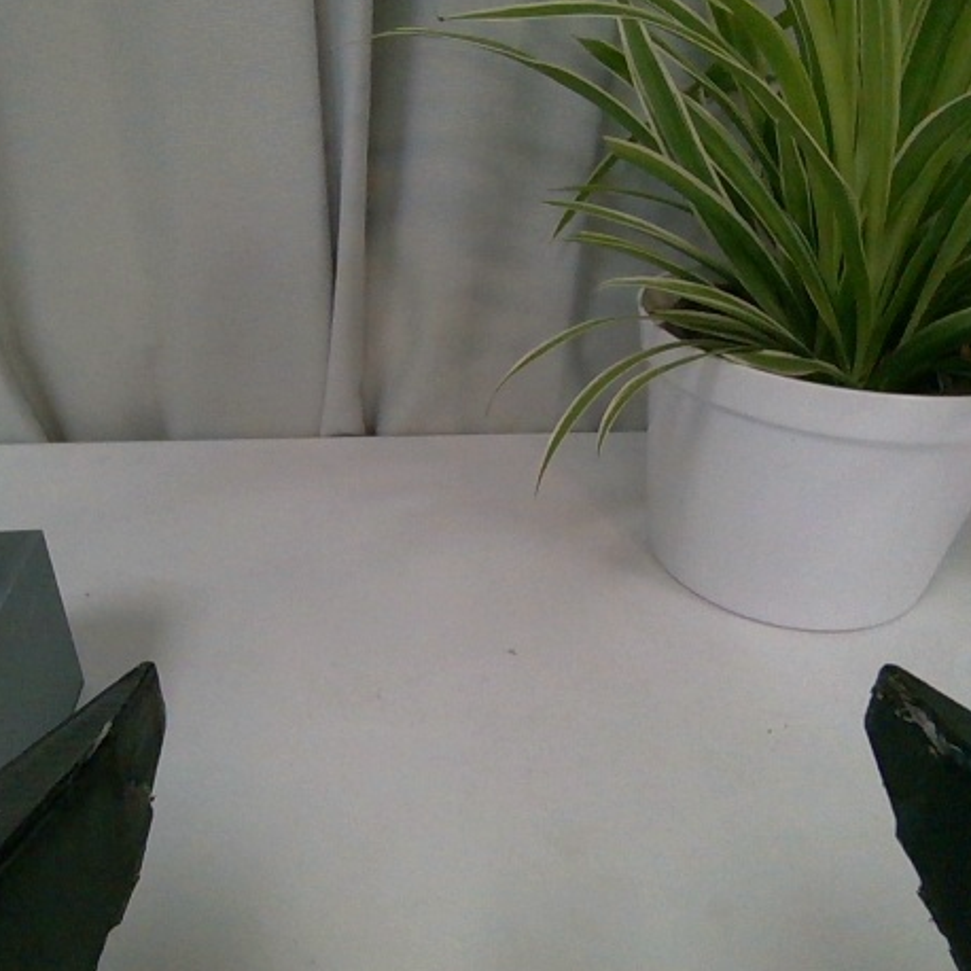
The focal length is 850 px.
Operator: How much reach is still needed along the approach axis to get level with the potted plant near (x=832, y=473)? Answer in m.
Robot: 0.230 m
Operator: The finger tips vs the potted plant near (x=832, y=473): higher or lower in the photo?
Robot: lower
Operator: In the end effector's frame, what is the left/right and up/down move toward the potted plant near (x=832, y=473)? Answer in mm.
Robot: 158 mm to the right / 97 mm down
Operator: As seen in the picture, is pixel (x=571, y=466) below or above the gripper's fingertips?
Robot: above
